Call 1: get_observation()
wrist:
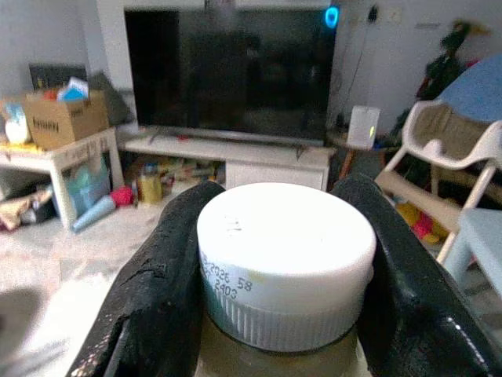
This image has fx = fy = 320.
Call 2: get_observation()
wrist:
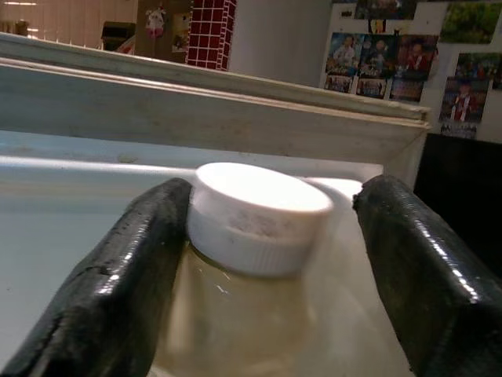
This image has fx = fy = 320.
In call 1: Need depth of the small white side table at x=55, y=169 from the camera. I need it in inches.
53.6 inches

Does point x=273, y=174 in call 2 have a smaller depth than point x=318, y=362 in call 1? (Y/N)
N

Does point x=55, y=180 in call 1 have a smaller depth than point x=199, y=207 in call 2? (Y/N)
N

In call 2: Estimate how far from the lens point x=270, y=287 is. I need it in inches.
3.3 inches

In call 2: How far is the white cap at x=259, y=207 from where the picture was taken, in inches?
3.1 inches

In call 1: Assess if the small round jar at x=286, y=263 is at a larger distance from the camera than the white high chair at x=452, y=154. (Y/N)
N

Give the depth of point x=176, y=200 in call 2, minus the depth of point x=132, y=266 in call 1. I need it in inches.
0.8 inches

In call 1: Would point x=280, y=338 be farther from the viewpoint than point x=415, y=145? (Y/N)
N

